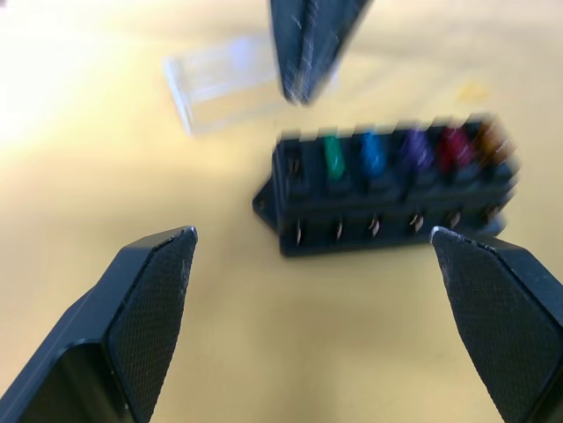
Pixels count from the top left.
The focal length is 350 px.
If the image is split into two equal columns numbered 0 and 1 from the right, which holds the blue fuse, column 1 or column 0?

Column 0

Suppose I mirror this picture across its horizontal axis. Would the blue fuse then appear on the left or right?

Right

